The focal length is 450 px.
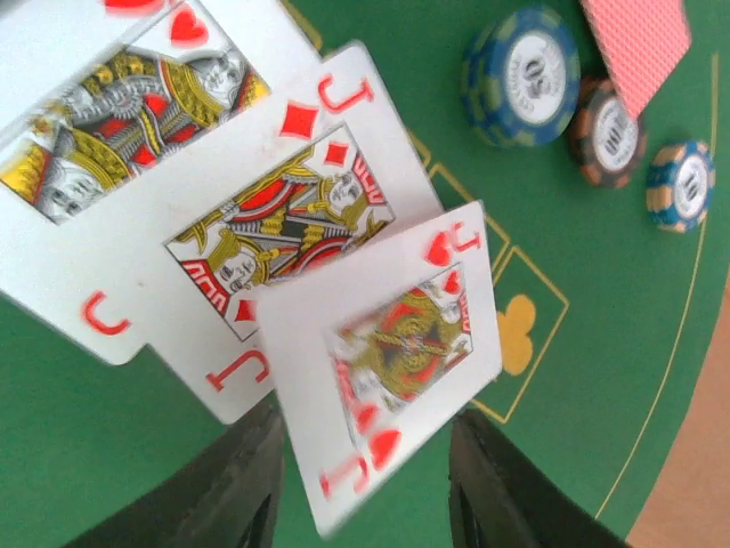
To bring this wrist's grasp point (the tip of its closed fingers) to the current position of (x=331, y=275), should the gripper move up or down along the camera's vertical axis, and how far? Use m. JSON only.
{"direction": "up", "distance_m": 0.033}

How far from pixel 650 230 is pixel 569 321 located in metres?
0.066

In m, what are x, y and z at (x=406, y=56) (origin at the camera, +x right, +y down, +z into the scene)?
(0.012, -0.062, 0.128)

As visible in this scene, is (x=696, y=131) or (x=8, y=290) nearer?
(x=8, y=290)

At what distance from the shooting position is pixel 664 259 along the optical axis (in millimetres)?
214

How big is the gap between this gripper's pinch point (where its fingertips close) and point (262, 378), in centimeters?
3.8

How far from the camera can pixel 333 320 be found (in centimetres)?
11.5

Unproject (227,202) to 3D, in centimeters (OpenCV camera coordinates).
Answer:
(-3.3, -1.7, 10.8)

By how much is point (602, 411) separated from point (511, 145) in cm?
13.8

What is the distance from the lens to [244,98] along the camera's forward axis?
107 mm

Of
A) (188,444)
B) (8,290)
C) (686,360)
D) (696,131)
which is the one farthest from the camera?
(686,360)

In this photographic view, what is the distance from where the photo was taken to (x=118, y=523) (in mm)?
50

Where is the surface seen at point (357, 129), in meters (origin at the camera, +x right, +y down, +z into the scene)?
(-0.002, -0.039, 0.123)

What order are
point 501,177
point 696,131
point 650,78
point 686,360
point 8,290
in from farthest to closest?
point 686,360, point 696,131, point 650,78, point 501,177, point 8,290

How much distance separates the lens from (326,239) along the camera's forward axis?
0.123 m

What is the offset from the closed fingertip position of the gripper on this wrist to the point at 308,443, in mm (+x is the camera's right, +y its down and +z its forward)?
(-15, 9, 16)

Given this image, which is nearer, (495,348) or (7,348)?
(7,348)

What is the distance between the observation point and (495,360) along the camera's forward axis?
162 mm

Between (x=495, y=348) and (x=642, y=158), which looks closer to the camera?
(x=495, y=348)

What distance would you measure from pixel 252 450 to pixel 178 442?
42 millimetres

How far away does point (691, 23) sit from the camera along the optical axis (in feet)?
0.646

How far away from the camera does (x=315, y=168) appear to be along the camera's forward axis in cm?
11.8

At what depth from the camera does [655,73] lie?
175mm

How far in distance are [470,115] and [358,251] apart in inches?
2.36

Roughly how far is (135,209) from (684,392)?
283 millimetres

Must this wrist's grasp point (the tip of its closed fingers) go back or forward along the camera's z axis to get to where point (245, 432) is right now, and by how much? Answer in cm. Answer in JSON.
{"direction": "back", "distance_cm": 1.9}

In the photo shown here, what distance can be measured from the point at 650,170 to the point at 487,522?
0.600ft
